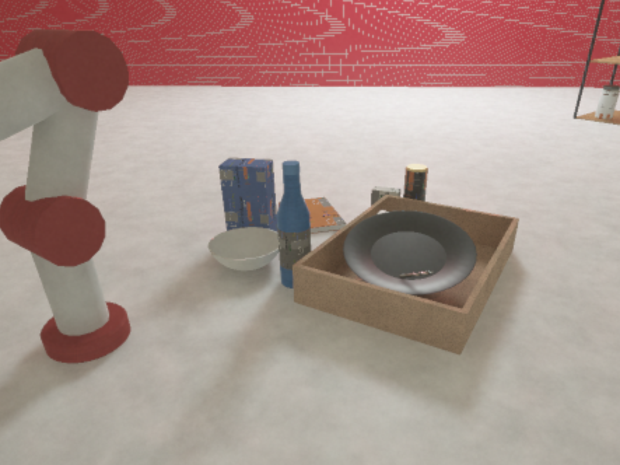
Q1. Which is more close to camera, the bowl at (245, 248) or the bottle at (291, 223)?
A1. the bottle

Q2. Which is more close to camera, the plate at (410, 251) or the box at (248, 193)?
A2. the plate

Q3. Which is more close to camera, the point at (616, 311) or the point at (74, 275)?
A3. the point at (74, 275)

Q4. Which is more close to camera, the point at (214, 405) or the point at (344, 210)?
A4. the point at (214, 405)

